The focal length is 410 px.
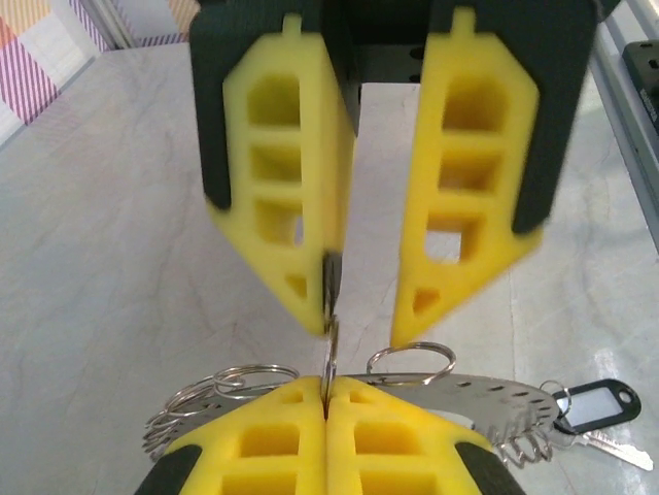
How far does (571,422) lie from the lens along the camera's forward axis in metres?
0.211

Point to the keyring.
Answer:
(449, 357)

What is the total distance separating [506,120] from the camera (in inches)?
2.77

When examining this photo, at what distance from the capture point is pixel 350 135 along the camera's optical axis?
11.4 centimetres

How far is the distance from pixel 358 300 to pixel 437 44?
0.228 metres

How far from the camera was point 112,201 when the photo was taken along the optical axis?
16.31 inches

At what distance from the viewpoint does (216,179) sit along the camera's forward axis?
84 millimetres

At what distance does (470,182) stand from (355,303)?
205 millimetres

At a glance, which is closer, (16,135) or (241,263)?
(241,263)

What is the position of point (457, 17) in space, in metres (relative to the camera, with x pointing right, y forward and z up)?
(0.022, 0.066, 0.038)

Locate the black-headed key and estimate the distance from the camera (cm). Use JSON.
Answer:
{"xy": [601, 401], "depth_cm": 21.5}

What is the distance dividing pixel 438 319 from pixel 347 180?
0.156ft

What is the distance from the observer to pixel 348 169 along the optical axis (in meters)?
0.113

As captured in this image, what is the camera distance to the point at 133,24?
71.5 centimetres

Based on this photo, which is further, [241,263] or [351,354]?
[241,263]

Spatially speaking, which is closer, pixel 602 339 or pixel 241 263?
pixel 602 339

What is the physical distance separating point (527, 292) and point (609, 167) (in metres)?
0.141

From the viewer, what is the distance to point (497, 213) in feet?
0.243

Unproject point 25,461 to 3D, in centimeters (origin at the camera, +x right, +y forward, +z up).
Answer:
(-19.2, 25.8, -13.7)
